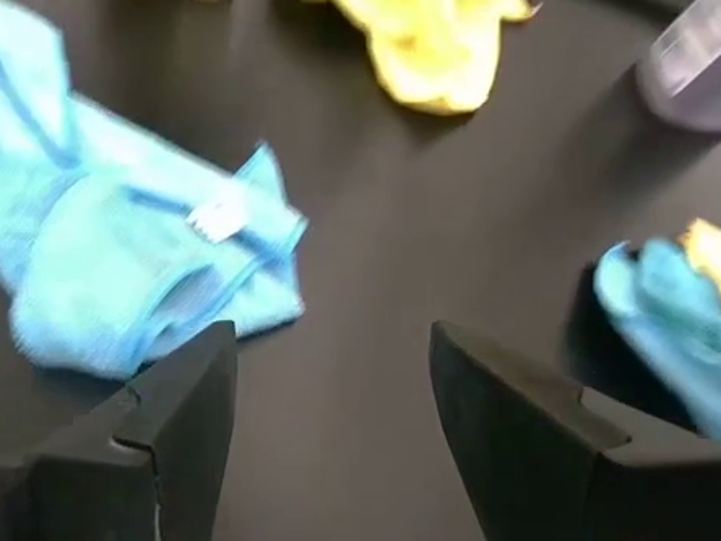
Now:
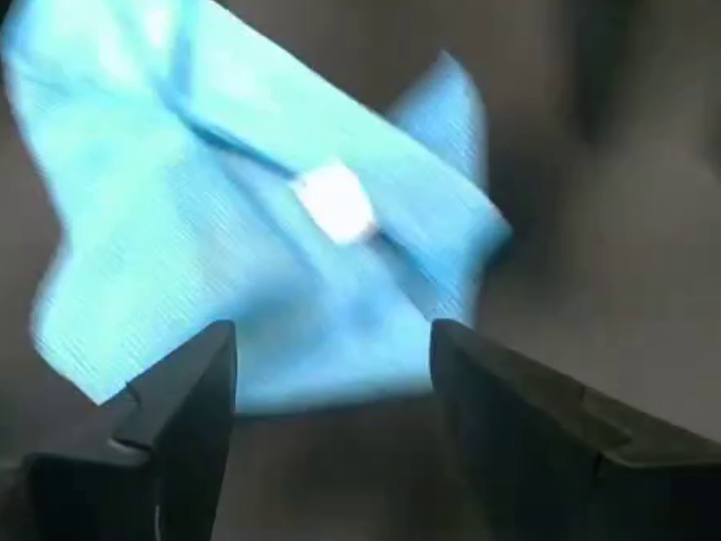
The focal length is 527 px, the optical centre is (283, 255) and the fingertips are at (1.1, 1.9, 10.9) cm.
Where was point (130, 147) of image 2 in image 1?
[54, 195]
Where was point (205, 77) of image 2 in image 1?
[96, 150]
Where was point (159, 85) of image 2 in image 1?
[65, 155]
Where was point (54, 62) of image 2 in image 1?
out of view
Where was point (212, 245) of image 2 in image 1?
[147, 251]
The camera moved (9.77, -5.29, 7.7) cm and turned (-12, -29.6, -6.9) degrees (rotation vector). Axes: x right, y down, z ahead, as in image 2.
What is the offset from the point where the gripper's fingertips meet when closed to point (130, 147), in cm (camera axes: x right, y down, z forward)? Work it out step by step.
Match in image 1: (54, 195)
Lens distortion: small
With the camera's turn undone = (54, 195) rotated by (12, 29.6, 6.9) degrees = (351, 75)
Disparity in x = 351 - 130 = 221 px
Pixels from centre = 351 - 283 = 68 px
Depth = (focal length × move right - pixels from centre × move ahead) / disparity = (527 × 9.77 - 68 × 7.7) / 221 = (5148.79 - 523.6) / 221 = 4625.19 / 221 = 20.9 cm
Right of the camera = (x - centre x) × depth / focal length = (130 - 283) × 20.9 / 527 = -6.1 cm
Down from the camera = (y - centre y) × depth / focal length = (147 - 255) × 20.9 / 527 = -4.3 cm
From the fingertips = (right, down, depth) - fingertips = (-6.1, -4.3, 20.9) - (1.1, 1.9, 10.9) = (-7.2, -6.2, 10.0) cm
Between the fingers? no
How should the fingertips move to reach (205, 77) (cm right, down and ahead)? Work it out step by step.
Match in image 1: (96, 150)
Lens distortion: small
With the camera's turn undone = (96, 150) rotated by (12, 29.6, 6.9) degrees = (395, 27)
Disparity in x = 395 - 205 = 190 px
Pixels from centre = 395 - 283 = 112 px
Depth = (focal length × move right - pixels from centre × move ahead) / disparity = (527 × 9.77 - 112 × 7.7) / 190 = (5148.79 - 862.4) / 190 = 4286.39 / 190 = 22.6 cm
Right of the camera = (x - centre x) × depth / focal length = (205 - 283) × 22.6 / 527 = -3.3 cm
Down from the camera = (y - centre y) × depth / focal length = (77 - 255) × 22.6 / 527 = -7.6 cm
From the fingertips = (right, down, depth) - fingertips = (-3.3, -7.6, 22.6) - (1.1, 1.9, 10.9) = (-4.4, -9.5, 11.7) cm
Between the fingers? no
